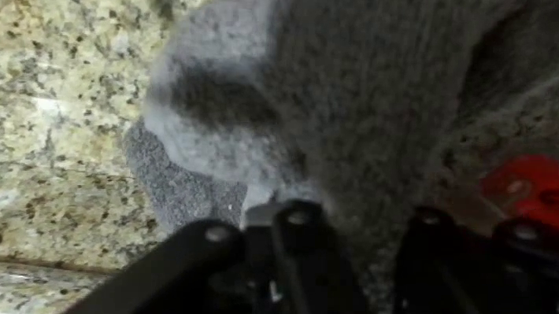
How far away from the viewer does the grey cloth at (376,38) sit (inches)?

Depth: 4.8 inches.

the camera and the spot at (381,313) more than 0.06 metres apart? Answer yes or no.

Yes

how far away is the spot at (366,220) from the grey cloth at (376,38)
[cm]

Somewhere around 3.9 centimetres.

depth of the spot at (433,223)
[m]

I'd estimate 0.131 metres.

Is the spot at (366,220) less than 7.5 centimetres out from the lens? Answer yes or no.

No

